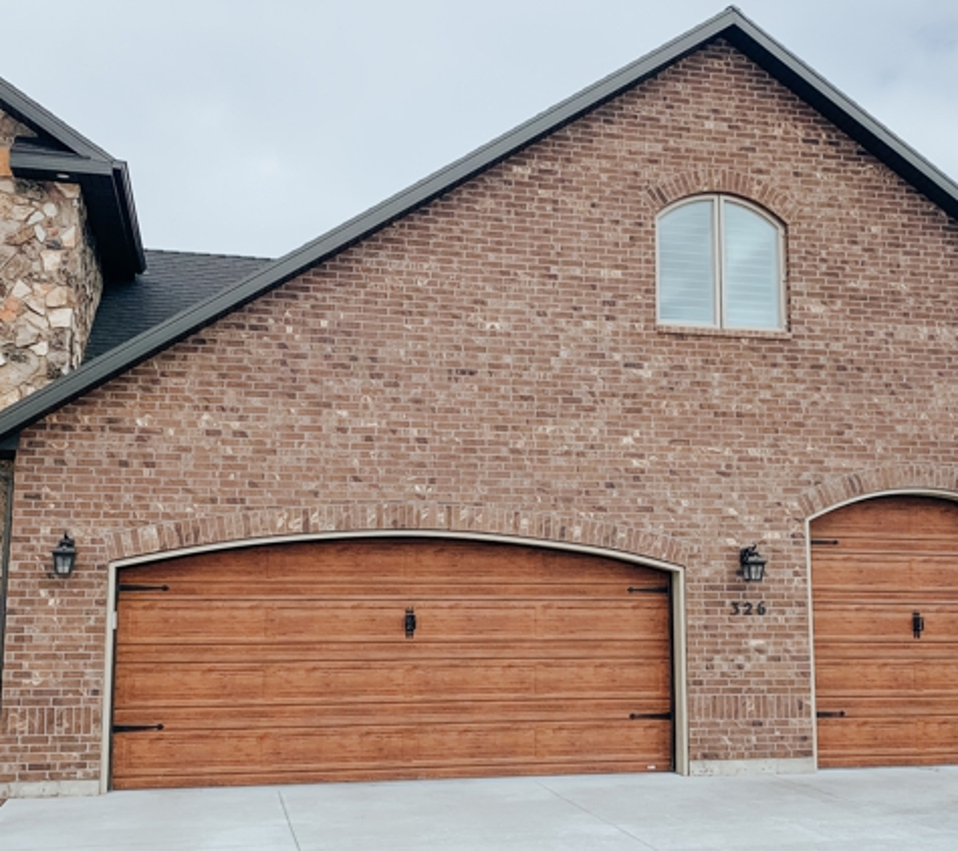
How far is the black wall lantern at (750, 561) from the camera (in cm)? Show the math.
Opposite edges: (752, 544), (752, 581)
Actual size ≈ 35.7 cm
Size in pixels = 581 − 544 = 37 px
Focal length ≈ 1180 px
Distance from the camera = focal length × actual size ÷ size in pixels = 1180 × 35.7 ÷ 37 = 1138.5 cm
